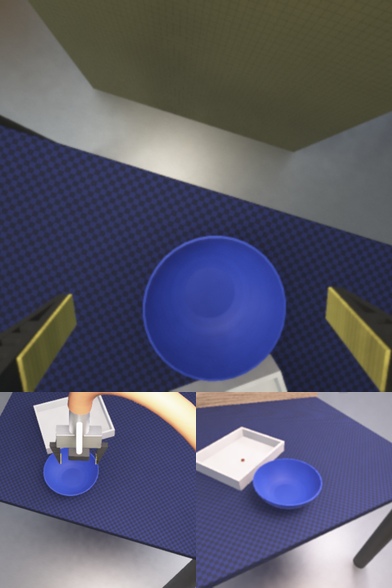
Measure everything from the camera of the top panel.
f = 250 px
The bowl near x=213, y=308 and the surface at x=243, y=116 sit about 30in from each other.
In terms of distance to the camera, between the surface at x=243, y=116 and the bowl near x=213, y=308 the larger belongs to the surface at x=243, y=116.
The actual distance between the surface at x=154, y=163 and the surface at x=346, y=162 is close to 37in.
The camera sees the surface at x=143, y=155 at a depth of 46in.
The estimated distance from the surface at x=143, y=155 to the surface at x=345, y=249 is 37in.
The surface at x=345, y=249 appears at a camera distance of 17in.
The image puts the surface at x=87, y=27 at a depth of 27in.
